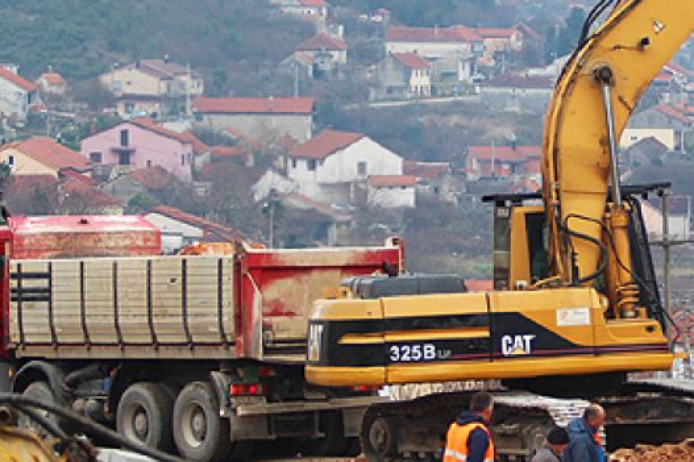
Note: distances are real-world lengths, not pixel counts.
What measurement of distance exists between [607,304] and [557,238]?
891 millimetres

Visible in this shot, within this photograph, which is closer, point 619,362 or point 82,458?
point 82,458

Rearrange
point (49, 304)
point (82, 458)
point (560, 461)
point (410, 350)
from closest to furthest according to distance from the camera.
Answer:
1. point (82, 458)
2. point (560, 461)
3. point (410, 350)
4. point (49, 304)

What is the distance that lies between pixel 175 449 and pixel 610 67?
23.3ft

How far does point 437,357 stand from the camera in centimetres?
2454

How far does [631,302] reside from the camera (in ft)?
83.4

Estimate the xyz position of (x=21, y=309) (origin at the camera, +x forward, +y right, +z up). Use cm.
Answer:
(3047, -402, -98)

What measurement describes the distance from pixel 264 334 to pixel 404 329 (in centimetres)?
280

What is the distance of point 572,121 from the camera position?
25031 mm

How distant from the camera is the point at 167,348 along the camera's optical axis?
2791 centimetres

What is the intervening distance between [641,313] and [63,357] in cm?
784

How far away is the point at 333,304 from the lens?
24.6 metres

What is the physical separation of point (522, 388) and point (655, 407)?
4.94 ft

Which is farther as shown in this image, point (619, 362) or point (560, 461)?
point (619, 362)

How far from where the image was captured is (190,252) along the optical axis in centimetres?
2829

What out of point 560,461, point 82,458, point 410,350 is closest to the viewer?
point 82,458

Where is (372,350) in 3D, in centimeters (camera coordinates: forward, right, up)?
(2443, 25, -121)

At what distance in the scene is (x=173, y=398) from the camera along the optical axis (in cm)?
2838

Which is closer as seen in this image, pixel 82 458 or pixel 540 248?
pixel 82 458

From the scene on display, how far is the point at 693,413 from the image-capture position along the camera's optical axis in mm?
25644

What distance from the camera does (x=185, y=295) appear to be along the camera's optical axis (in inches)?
1080

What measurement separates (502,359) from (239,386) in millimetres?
3620

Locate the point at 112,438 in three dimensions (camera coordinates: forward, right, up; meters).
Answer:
(11.15, -1.06, -0.95)
